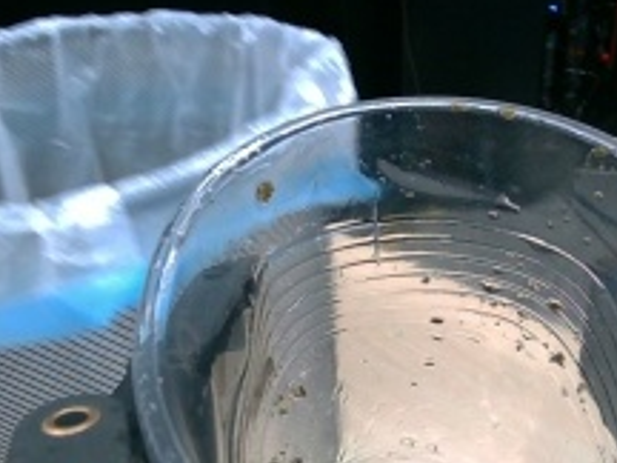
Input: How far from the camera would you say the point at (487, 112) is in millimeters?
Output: 112
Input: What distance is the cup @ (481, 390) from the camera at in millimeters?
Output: 157
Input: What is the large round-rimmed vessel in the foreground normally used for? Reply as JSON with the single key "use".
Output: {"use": "holding liquids or other contents"}
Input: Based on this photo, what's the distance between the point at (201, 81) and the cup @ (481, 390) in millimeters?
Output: 261
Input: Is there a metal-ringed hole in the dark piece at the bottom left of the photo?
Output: Yes, the dark piece at the bottom left has a hole with a metal ring around it.
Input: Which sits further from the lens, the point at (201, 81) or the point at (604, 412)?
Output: point at (201, 81)
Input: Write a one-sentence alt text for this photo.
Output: A shiny, round-rimmed container speckled with small bits sits in front of a mesh basket lined with a translucent bag.
